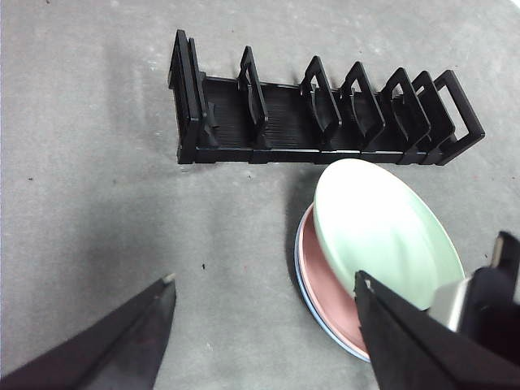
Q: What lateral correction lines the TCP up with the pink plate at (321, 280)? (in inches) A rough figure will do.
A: Right by 2 inches
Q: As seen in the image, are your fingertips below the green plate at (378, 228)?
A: Yes
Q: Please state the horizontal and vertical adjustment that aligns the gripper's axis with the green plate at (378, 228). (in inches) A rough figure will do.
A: Right by 5 inches and down by 4 inches
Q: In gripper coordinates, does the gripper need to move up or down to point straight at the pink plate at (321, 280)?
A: Down
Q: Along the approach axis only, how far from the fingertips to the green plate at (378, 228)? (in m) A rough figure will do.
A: 0.26 meters
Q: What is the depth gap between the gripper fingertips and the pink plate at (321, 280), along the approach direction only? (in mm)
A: 229 millimeters
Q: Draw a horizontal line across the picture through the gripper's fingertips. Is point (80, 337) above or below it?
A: Below
